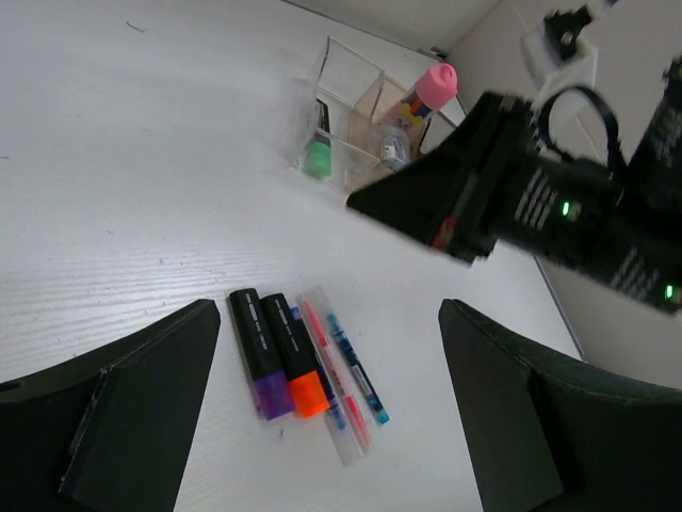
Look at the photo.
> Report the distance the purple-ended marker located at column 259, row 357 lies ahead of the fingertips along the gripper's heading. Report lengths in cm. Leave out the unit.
6.3
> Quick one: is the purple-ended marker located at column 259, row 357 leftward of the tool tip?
Yes.
